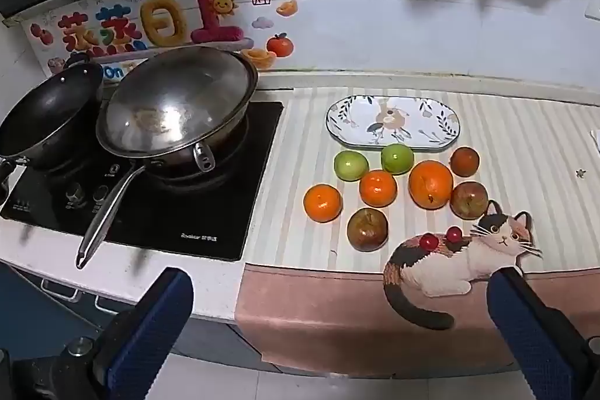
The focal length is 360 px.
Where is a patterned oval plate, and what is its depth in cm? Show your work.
Position in the image: (357, 120)
Opposite edges: (326, 120), (459, 124)
Apparent span = sqrt((459 - 326)^2 + (124 - 120)^2) = 133 px
Actual span: about 28.1 cm
Depth = focal length * actual span / apparent span = 360 * 28.1 / 133 = 76.1 cm
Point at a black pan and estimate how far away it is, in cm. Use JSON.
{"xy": [55, 115], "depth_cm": 73.7}
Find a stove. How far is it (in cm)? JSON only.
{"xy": [201, 215], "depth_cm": 60.9}
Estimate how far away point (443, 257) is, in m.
0.544
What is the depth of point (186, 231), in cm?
58.7
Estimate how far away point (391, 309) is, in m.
0.492
